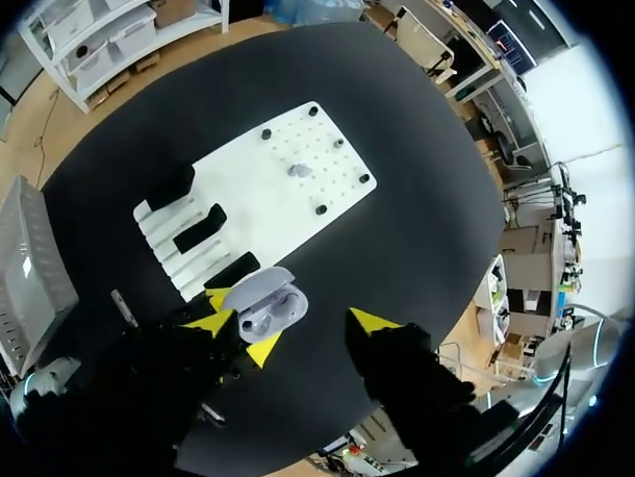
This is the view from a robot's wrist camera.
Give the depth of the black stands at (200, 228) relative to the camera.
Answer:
210 mm
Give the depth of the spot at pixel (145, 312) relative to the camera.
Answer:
201 mm
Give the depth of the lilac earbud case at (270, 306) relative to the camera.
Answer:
131 mm
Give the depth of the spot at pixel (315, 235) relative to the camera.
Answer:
275 mm
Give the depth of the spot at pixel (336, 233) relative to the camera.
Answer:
285 mm
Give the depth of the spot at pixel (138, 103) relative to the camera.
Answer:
200 mm
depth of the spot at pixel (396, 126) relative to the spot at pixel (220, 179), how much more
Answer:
95 mm
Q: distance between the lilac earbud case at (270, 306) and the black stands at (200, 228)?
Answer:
134 mm
